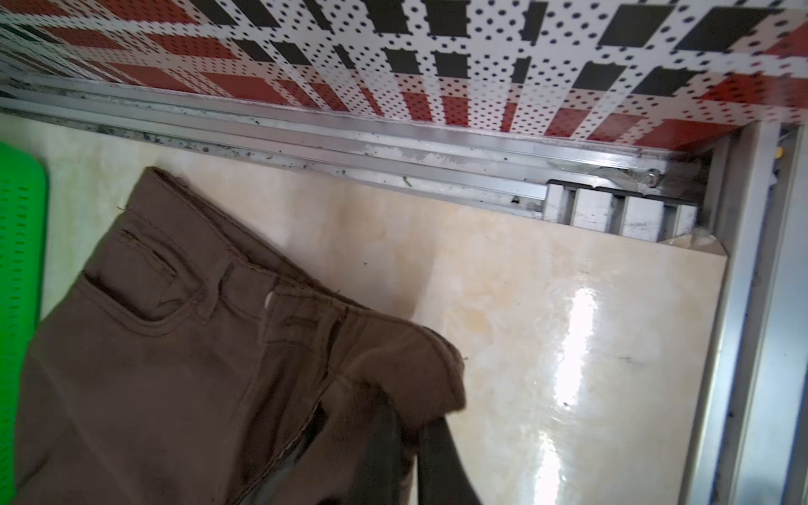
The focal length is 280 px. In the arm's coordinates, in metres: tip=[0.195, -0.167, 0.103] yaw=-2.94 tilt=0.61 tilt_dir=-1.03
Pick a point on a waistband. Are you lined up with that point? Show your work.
Waistband: at (244, 288)
Where the gripper would land if lowered straight down: (440, 346)
Error right in the image ~ -0.139 m
Error up in the image ~ 0.035 m
Image right, in the arm's axes = (cos(yaw), sin(yaw)) = (cos(-2.94), sin(-2.94)) = (-0.980, -0.200)
Image up, in the arm's axes = (-sin(yaw), cos(yaw)) = (0.200, -0.980)
Move = error right * image right + error up * image up = -0.139 * (-0.980, -0.200) + 0.035 * (0.200, -0.980) = (0.143, -0.006) m
New position = tip + move = (0.195, -0.167) + (0.143, -0.006) = (0.338, -0.173) m
Length of the move = sqrt(0.143**2 + (-0.006)**2) = 0.143 m
Lined up (within 0.02 m)? 0.143 >= 0.02, so no
